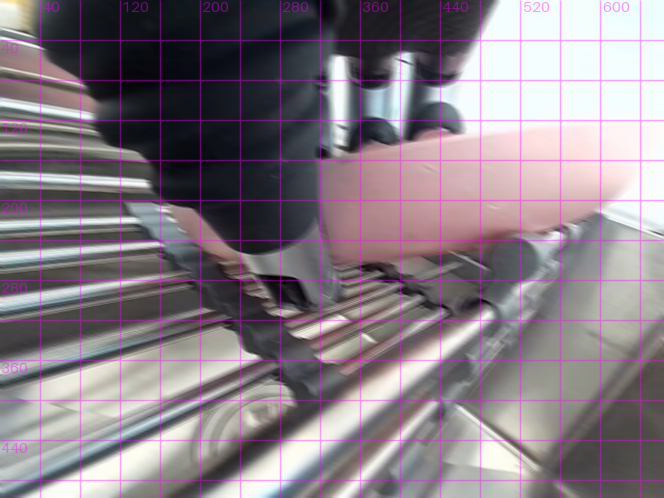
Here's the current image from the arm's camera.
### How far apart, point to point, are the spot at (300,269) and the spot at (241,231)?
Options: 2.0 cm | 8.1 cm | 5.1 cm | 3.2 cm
2.0 cm

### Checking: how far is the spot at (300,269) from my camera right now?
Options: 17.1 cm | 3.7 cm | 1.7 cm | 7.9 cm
7.9 cm

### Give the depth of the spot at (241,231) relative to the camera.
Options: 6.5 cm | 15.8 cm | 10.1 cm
6.5 cm

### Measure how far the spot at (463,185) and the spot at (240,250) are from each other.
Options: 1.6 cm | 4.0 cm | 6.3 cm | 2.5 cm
6.3 cm

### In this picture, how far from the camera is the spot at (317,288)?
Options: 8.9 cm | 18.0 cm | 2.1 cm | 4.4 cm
8.9 cm

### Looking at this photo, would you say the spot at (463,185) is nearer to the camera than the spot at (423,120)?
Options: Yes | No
Yes

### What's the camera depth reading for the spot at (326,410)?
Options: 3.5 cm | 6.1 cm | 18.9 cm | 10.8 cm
6.1 cm

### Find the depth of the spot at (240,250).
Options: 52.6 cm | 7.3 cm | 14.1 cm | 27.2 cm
7.3 cm

